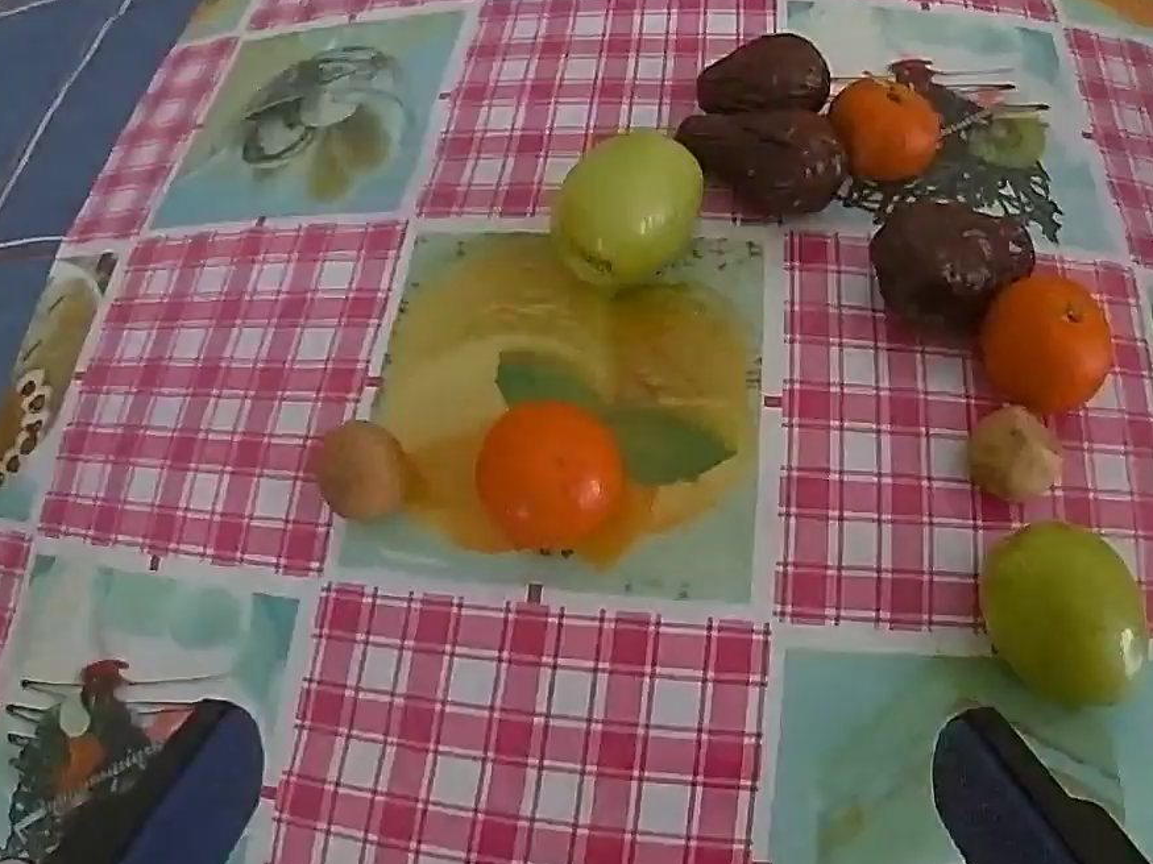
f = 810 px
1. Sorting detections by x ascending, would the small brown fruit at (361, 466) come after or before an object sitting exactly at the image centre?
Before
2. If air were blown at the small brown fruit at (361, 466) from the photo's middle outward, which way would the small brown fruit at (361, 466) be pushed, right or left?
Left
3. If the aim is to nudge the orange at (551, 478) so it ends up further from the green fruit at (1064, 610), should the gripper contact the orange at (551, 478) on its right or left side from the camera's perspective?
Right
4. Using pixel coordinates with the origin at the top-left corner, does the green fruit at (1064, 610) have a smaller x value than the orange at (551, 478)?
No
5. A curtain is lowered over the photo from its top edge. Which of the green fruit at (1064, 610) or the small brown fruit at (361, 466) gets covered first?
The small brown fruit
